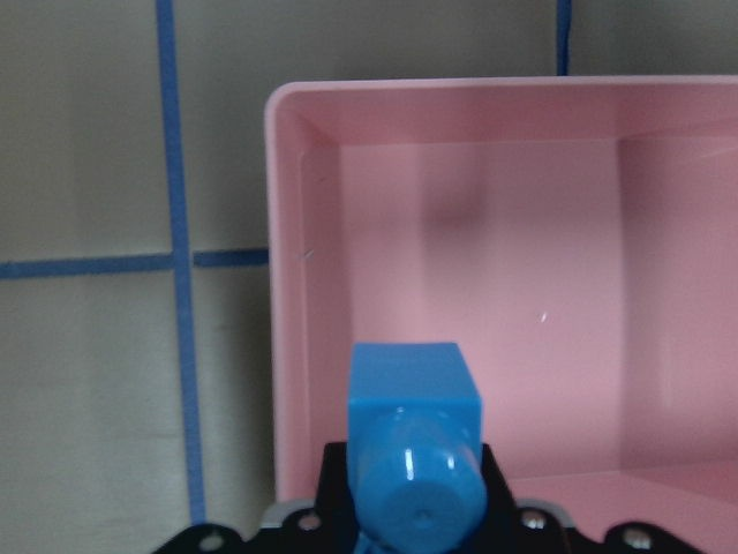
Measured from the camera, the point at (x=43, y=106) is 31.7 cm away.
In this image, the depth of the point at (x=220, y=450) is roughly 34.2 cm.
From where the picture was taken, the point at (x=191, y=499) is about 34.3 cm away.
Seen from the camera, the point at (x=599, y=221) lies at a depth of 34.8 cm.
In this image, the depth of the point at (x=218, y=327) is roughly 33.6 cm.
